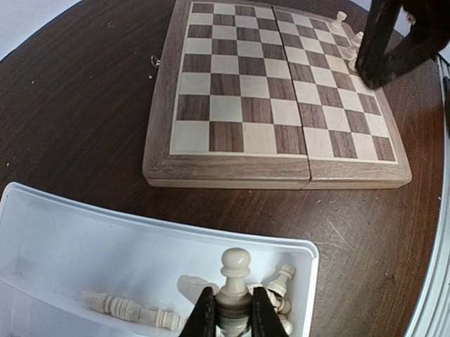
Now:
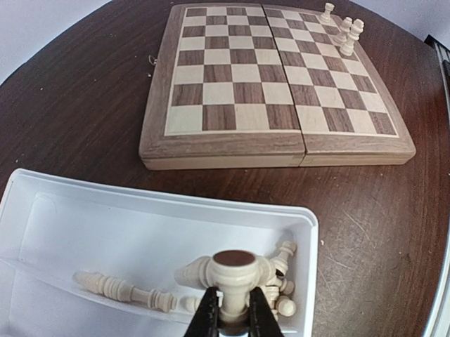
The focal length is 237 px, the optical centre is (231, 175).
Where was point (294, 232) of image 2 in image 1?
[293, 256]
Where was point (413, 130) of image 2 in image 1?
[410, 153]
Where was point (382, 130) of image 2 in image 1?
[383, 156]
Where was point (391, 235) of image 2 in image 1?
[380, 257]
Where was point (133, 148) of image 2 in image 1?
[135, 161]
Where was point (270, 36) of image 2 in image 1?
[280, 43]
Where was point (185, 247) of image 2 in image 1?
[189, 268]
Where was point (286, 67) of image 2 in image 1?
[295, 82]
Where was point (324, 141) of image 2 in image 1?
[328, 168]
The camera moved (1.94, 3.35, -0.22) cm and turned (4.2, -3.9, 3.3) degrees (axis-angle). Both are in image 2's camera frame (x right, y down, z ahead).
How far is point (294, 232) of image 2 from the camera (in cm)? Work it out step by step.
In image 1: (293, 256)
Lens distortion: too large to triangulate
Depth ≈ 17.8 cm
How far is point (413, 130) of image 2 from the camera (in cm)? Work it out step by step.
In image 1: (410, 153)
Lens distortion: too large to triangulate
Depth ≈ 25.2 cm
